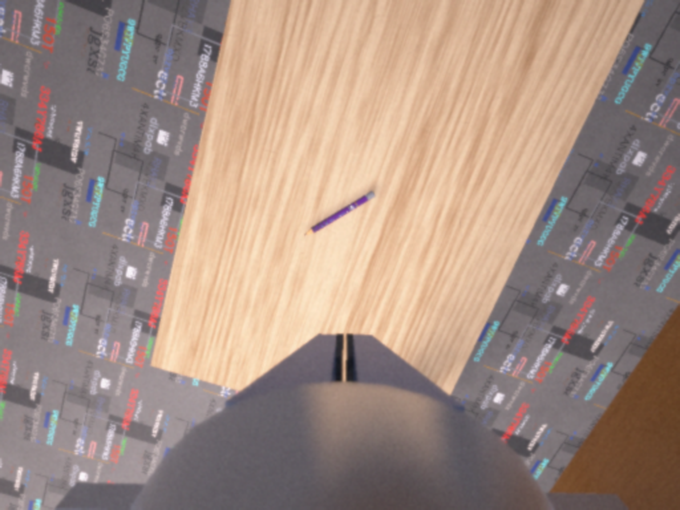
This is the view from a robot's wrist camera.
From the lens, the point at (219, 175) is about 15.7 in away.
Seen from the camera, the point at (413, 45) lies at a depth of 14.3 in.
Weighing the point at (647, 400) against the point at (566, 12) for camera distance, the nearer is the point at (566, 12).
